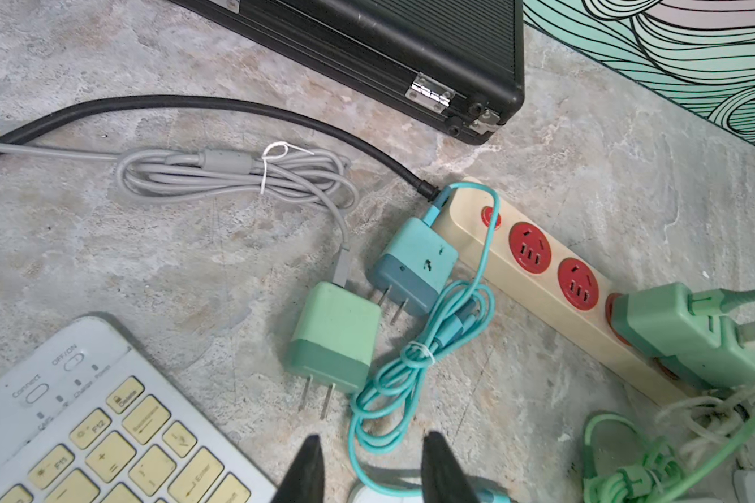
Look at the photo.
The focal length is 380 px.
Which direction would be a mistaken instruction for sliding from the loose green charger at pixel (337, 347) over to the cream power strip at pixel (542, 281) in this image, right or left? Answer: left
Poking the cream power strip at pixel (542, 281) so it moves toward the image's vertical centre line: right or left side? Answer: right
